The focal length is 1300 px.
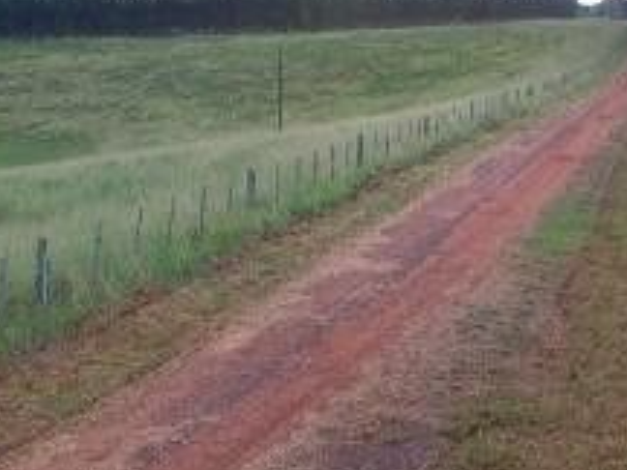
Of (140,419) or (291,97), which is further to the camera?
(291,97)

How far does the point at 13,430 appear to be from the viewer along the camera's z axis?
1601 cm

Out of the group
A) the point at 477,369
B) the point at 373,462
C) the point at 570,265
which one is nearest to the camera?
the point at 373,462

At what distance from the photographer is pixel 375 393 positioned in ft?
54.7

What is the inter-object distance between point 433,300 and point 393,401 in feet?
16.8

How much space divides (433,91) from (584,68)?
9.24m

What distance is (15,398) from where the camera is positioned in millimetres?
17196

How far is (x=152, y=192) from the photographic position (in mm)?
35324

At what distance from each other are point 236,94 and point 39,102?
1179 cm

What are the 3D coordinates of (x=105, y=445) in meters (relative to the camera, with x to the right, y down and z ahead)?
(-2.30, 2.37, 15.30)

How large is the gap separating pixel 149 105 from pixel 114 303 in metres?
58.0

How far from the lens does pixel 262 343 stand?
19172mm

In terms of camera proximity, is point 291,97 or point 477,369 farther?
point 291,97

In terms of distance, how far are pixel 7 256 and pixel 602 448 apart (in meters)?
12.5

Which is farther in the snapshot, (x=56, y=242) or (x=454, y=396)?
(x=56, y=242)

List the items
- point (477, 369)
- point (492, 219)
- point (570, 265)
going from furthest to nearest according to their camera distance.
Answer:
1. point (492, 219)
2. point (570, 265)
3. point (477, 369)

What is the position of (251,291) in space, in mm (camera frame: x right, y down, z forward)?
(-1012, 952, 22466)

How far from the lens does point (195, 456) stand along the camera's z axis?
14746 millimetres

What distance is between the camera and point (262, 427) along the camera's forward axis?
613 inches

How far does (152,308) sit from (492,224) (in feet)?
29.1

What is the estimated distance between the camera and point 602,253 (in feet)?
80.3

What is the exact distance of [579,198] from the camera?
30342mm

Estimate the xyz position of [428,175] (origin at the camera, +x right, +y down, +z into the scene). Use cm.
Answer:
(312, -161, 3503)
